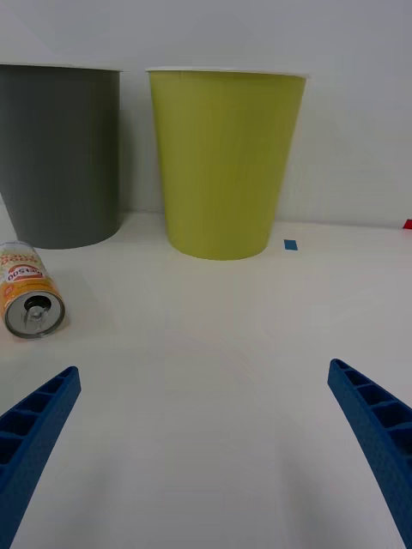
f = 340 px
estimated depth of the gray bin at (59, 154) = 41.3 centimeters
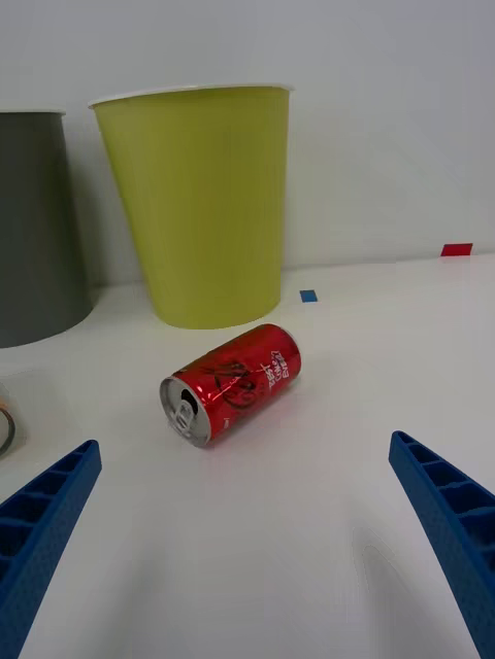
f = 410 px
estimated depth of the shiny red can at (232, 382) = 27.4 centimeters
